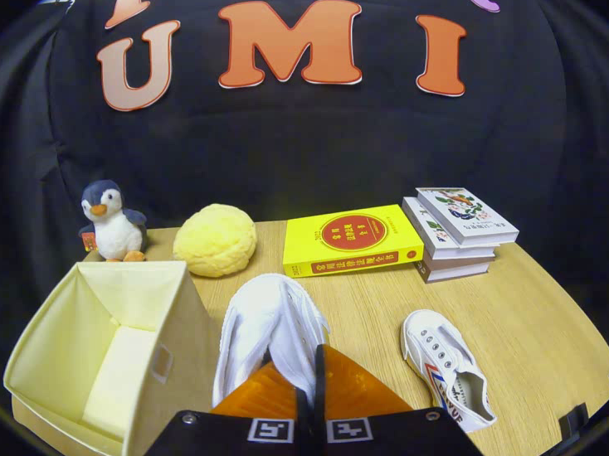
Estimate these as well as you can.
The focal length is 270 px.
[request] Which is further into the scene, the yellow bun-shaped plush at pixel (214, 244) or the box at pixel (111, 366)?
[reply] the yellow bun-shaped plush
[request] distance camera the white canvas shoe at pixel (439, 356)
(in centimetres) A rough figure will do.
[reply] ~26 cm
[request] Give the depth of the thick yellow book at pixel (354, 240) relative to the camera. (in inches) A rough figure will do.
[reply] ~20 in
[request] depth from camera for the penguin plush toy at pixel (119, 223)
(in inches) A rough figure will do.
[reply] ~20 in
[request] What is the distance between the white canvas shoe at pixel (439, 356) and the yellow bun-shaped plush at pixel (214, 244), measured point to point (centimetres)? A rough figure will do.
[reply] ~40 cm
